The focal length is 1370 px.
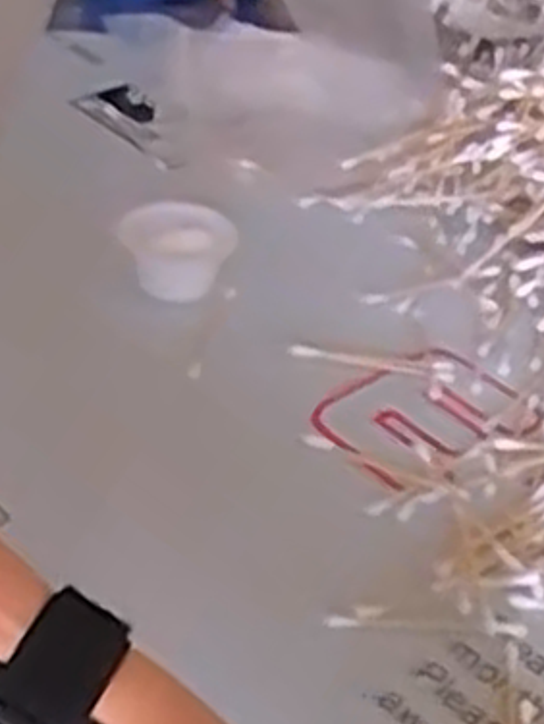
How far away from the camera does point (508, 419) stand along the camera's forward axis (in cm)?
60.5

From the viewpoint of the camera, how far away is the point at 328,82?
2.697 feet

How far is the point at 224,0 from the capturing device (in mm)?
928

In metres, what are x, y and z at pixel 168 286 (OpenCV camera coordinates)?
(-0.049, -0.035, 0.646)

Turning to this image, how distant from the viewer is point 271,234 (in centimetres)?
70.6

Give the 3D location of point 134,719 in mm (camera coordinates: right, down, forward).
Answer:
(-30, 79, 300)

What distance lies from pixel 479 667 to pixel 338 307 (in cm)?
21.2

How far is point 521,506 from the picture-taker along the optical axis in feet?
1.83

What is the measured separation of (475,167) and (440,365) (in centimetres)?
15.5

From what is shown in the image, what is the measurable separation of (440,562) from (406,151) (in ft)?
1.00

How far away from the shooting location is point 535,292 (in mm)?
670

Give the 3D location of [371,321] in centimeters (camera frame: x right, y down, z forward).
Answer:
(4.7, -1.9, 65.5)

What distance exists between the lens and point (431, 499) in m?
0.56

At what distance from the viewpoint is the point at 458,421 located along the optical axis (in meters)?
0.60

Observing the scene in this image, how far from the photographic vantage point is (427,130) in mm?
757

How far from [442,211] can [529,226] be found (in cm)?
5.3
